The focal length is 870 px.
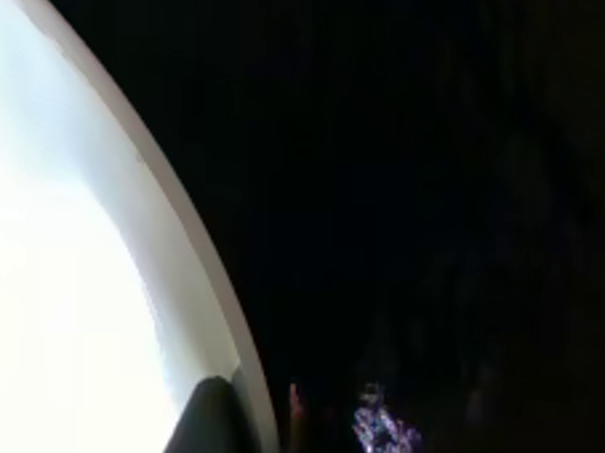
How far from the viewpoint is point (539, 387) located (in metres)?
0.10

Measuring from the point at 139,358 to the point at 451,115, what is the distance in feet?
0.15

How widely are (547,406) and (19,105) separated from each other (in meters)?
0.07

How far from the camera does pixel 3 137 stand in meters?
0.09

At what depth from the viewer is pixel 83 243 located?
96 millimetres

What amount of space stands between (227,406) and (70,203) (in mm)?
28

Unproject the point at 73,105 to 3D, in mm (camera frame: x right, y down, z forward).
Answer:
(-25, -13, 91)

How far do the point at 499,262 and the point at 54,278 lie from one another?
0.164ft

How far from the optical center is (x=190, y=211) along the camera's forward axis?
9.6cm

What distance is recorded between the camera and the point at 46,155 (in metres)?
0.09

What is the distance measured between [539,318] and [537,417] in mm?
12

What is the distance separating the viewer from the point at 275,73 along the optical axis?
9.4 centimetres

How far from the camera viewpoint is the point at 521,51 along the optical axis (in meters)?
0.09

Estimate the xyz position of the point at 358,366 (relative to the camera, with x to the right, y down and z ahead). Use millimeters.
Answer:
(6, 16, 104)

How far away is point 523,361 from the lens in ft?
0.34

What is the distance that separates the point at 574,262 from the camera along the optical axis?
98 millimetres

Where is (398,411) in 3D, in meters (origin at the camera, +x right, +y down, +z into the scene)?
(0.011, 0.021, 0.106)

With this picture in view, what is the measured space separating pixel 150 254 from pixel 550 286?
4.5 centimetres
